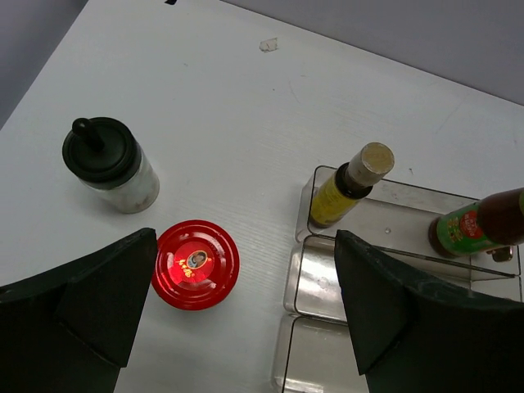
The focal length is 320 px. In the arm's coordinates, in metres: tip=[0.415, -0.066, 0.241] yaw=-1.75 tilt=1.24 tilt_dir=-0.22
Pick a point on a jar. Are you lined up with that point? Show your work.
Jar: at (196, 264)
Spot straight below the gripper: (231, 265)
Offset right in the picture: about -0.025 m
Offset up in the picture: about -0.001 m
Picture right, in the arm's axes = (cos(yaw), sin(yaw)) = (cos(-1.75), sin(-1.75)) = (-0.178, -0.984)
Picture up, in the arm's axes = (-sin(yaw), cos(yaw)) = (0.984, -0.178)
Move = offset right * picture right + offset up * picture up = -0.025 * (-0.178, -0.984) + (-0.001) * (0.984, -0.178) = (0.003, 0.025) m
New position = tip + move = (0.415, -0.066) + (0.003, 0.025) = (0.418, -0.041) m
Length of the move = sqrt(0.003^2 + 0.025^2) = 0.025 m
Lined up (within 0.02 m)? 0.025 >= 0.02, so no
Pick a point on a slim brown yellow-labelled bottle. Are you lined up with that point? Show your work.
Slim brown yellow-labelled bottle: at (348, 187)
Spot straight below the gripper: (231, 265)
Offset right in the picture: about 0.101 m
Offset up in the picture: about 0.073 m
Picture right, in the arm's axes = (cos(yaw), sin(yaw)) = (cos(-1.75), sin(-1.75)) = (-0.178, -0.984)
Picture up, in the arm's axes = (-sin(yaw), cos(yaw)) = (0.984, -0.178)
Move = offset right * picture right + offset up * picture up = 0.101 * (-0.178, -0.984) + 0.073 * (0.984, -0.178) = (0.054, -0.112) m
New position = tip + move = (0.415, -0.066) + (0.054, -0.112) = (0.469, -0.178) m
Length of the move = sqrt(0.054^2 + (-0.112)^2) = 0.124 m
Lined up (within 0.02 m)? 0.124 >= 0.02, so no
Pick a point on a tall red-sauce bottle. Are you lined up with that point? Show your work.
Tall red-sauce bottle: at (479, 226)
Spot straight below the gripper: (231, 265)
Offset right in the picture: about 0.248 m
Offset up in the picture: about 0.050 m
Picture right, in the arm's axes = (cos(yaw), sin(yaw)) = (cos(-1.75), sin(-1.75)) = (-0.178, -0.984)
Picture up, in the arm's axes = (-sin(yaw), cos(yaw)) = (0.984, -0.178)
Move = offset right * picture right + offset up * picture up = 0.248 * (-0.178, -0.984) + 0.050 * (0.984, -0.178) = (0.005, -0.253) m
New position = tip + move = (0.415, -0.066) + (0.005, -0.253) = (0.420, -0.319) m
Length of the move = sqrt(0.005^2 + (-0.253)^2) = 0.253 m
Lined up (within 0.02 m)? 0.253 >= 0.02, so no
